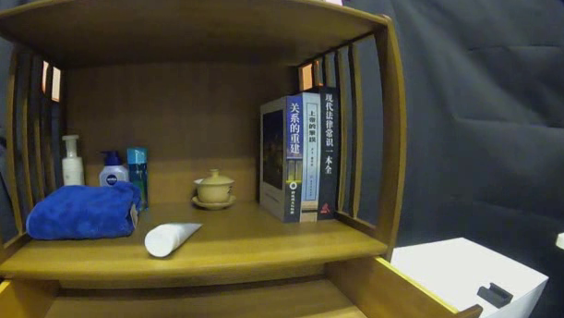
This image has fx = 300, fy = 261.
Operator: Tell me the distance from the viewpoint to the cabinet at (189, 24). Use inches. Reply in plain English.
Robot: The depth at the cabinet at (189, 24) is 17.3in.
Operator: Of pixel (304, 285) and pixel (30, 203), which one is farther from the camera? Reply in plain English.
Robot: Of pixel (30, 203) and pixel (304, 285), the one sitting further away is pixel (304, 285).
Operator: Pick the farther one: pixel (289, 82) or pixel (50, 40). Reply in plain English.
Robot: Between pixel (289, 82) and pixel (50, 40), the more distant from the lens is pixel (289, 82).
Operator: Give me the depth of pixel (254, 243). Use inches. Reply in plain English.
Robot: In camera coordinates, pixel (254, 243) has a depth of 16.0in.
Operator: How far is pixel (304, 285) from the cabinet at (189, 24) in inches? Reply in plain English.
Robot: From pixel (304, 285) to the cabinet at (189, 24) it is 21.5in.
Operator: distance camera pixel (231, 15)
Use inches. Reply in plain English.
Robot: Relative to the camera, pixel (231, 15) sits at a depth of 16.4in.
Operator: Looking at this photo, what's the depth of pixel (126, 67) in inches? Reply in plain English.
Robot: From the viewpoint of this photo, pixel (126, 67) is 24.0in away.
